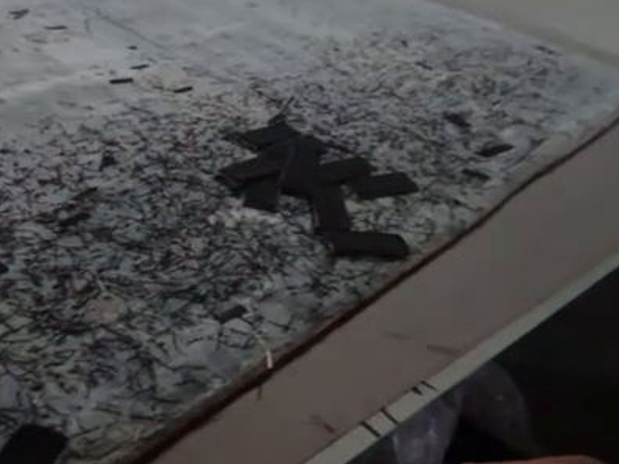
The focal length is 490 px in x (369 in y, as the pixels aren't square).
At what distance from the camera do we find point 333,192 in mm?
350

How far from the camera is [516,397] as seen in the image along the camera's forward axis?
111.8 centimetres

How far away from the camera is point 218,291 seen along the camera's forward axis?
10.08 inches

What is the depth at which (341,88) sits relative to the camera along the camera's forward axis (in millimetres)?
476

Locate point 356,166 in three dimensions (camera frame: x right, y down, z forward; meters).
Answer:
(0.029, -0.060, 0.385)

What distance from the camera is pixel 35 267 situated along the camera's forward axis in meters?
0.233

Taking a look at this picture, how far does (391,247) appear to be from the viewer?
324 mm

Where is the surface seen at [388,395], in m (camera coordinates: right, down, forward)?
(0.039, 0.110, 0.249)

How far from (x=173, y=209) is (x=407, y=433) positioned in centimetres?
89.5

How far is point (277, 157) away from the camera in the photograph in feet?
1.160

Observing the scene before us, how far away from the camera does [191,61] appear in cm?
45.0

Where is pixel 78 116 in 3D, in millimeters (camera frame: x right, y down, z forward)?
(-165, -109, 344)

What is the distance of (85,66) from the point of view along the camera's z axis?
0.403m
